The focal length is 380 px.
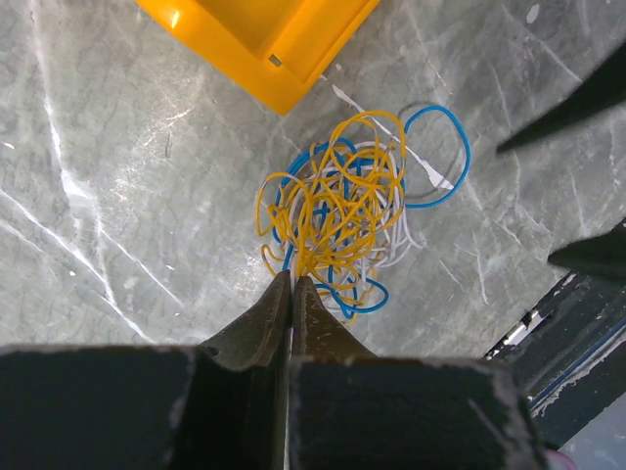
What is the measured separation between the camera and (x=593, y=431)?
0.981ft

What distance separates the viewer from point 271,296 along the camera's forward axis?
0.383 ft

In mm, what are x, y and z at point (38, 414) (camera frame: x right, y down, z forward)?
(-22, 14, 31)

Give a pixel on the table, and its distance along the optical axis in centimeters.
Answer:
(117, 195), 18.8 centimeters

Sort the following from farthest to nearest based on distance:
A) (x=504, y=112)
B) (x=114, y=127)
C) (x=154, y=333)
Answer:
(x=154, y=333) > (x=504, y=112) > (x=114, y=127)

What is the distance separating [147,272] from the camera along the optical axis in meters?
0.205

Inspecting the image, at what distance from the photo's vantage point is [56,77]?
0.165m

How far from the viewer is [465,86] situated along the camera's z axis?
19.0 centimetres

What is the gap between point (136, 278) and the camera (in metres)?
0.206

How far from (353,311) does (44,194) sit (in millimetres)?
174

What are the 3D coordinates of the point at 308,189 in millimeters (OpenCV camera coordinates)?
(-2, -24, 192)

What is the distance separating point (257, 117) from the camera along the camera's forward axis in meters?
0.183

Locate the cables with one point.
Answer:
(337,205)

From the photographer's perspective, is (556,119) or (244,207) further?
(244,207)

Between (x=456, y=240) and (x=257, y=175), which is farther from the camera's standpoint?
(x=456, y=240)

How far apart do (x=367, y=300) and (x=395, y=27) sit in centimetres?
14.5

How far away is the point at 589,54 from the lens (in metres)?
0.192

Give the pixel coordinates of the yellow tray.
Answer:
[264,39]

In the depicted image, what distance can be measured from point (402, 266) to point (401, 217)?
31 millimetres

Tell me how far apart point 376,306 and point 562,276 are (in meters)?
0.124
